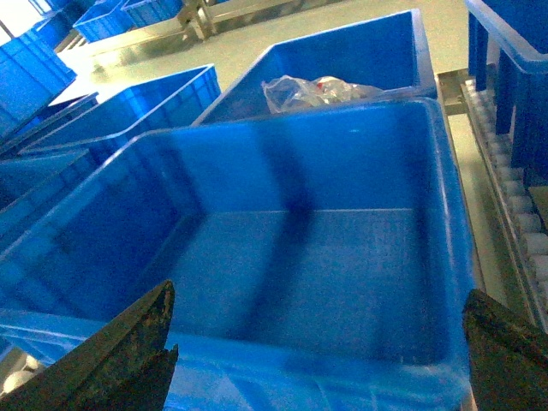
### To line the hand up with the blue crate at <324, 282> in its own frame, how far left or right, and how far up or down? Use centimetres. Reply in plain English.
You'd move 4.1 centimeters right and 21.9 centimeters down.

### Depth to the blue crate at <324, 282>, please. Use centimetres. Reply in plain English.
Roughly 42.6 centimeters from the viewpoint.

